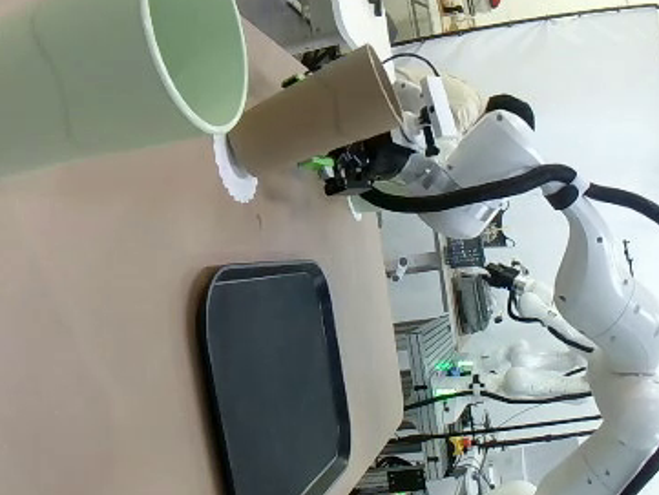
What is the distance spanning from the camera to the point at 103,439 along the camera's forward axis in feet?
1.268

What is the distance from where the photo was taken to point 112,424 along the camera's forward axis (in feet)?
1.307

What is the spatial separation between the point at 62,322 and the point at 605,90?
11.667ft

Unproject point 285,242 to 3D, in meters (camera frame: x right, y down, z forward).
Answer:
(-0.051, -0.007, 0.767)

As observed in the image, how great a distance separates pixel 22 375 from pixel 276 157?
38.3 cm

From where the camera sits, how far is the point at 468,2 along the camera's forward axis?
13.163ft

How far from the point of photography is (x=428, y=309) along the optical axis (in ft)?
8.721

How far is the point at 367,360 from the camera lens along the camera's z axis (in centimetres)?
104.8

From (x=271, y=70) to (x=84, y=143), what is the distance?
23.17 inches

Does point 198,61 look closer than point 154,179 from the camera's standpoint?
Yes

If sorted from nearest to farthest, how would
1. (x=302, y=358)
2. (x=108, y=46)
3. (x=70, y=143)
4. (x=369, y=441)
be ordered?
1. (x=108, y=46)
2. (x=70, y=143)
3. (x=302, y=358)
4. (x=369, y=441)

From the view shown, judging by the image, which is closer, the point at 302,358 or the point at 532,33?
the point at 302,358

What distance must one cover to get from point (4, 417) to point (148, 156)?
0.249 metres

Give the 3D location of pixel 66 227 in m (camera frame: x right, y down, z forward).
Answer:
(-0.163, -0.015, 0.391)

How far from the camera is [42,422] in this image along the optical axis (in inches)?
13.23

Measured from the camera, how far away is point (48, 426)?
0.340 meters

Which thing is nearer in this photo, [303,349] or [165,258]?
[165,258]

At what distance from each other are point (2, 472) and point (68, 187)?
181 millimetres

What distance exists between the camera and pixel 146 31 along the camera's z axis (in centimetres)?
20.8

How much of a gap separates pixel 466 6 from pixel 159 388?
405.2cm

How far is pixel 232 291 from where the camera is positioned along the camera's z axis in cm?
59.8

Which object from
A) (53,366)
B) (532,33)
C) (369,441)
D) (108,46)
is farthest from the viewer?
(532,33)

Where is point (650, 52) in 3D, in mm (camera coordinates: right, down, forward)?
(1745, -1130, 3279)
